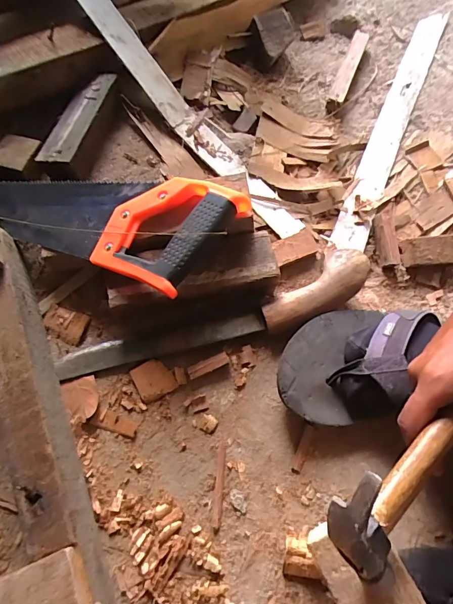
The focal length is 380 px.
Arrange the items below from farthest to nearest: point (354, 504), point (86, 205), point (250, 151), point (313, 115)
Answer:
1. point (313, 115)
2. point (250, 151)
3. point (86, 205)
4. point (354, 504)

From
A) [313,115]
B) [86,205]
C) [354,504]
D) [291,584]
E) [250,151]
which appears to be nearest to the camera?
[354,504]

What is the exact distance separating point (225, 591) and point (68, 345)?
10.82 inches

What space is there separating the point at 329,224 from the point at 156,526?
38.4cm

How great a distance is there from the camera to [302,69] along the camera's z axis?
24.50 inches

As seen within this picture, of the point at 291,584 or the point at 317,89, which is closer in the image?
the point at 291,584

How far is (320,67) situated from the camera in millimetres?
624

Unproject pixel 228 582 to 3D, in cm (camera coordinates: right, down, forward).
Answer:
(0.2, 24.2, 33.2)

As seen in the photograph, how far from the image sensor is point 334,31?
0.670 meters

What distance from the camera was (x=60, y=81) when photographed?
0.498m

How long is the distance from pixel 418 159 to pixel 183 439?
19.42 inches

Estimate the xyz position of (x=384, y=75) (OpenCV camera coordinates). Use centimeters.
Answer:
(25.5, -36.4, 61.8)

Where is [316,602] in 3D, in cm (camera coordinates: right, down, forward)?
(7.7, 25.6, 32.8)

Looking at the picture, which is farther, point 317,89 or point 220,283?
point 317,89

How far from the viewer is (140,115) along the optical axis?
51.6cm

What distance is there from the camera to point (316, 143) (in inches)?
21.54

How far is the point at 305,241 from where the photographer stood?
17.58 inches

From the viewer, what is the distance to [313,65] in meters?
0.624

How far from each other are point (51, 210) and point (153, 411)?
244mm

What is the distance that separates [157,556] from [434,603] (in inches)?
8.76

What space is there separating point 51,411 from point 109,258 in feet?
0.494

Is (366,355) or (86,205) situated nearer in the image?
(366,355)

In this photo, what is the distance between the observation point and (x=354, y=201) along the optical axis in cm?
50.8
